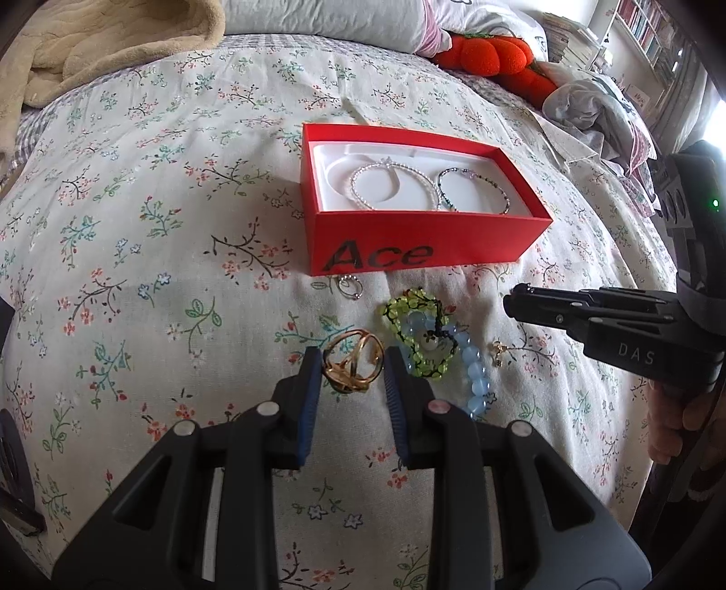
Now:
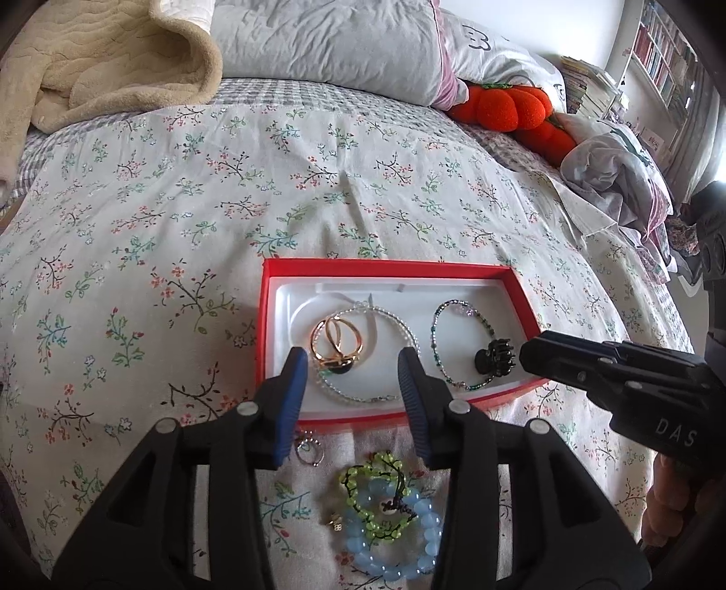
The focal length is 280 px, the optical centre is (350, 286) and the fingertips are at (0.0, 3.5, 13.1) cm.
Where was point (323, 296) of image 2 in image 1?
[350, 157]
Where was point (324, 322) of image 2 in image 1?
[354, 173]
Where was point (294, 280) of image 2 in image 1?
[326, 143]
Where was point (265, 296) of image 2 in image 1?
[306, 153]
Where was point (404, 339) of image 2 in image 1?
[422, 184]
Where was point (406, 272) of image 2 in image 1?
[418, 141]
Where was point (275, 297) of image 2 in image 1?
[313, 154]
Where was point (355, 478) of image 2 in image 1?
[395, 308]
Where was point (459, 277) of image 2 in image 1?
[460, 151]
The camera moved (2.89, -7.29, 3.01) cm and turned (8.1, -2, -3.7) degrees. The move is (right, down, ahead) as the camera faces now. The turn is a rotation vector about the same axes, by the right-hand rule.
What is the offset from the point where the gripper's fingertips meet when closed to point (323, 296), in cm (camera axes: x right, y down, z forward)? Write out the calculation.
Match in image 1: (350, 157)
Lens distortion: too large to triangulate
Estimated depth ≈ 17.0 cm
Right of the camera = (x - centre x) × depth / focal length = (323 - 350) × 17.0 / 280 = -1.6 cm
Down from the camera = (y - centre y) × depth / focal length = (296 - 286) × 17.0 / 280 = 0.6 cm
From the fingertips = (right, down, depth) - fingertips = (-1.6, 0.6, 17.0) - (0.0, 3.5, 13.1) = (-1.6, -2.9, 3.9) cm
Would closing now pinch that exact spot? no
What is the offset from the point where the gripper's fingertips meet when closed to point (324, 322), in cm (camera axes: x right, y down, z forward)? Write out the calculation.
Match in image 1: (354, 173)
Lens distortion: too large to triangulate
Estimated depth ≈ 16.1 cm
Right of the camera = (x - centre x) × depth / focal length = (324 - 350) × 16.1 / 280 = -1.5 cm
Down from the camera = (y - centre y) × depth / focal length = (322 - 286) × 16.1 / 280 = 2.1 cm
From the fingertips = (right, down, depth) - fingertips = (-1.5, 2.1, 16.1) - (0.0, 3.5, 13.1) = (-1.5, -1.4, 3.0) cm
Would closing now pinch that exact spot? no
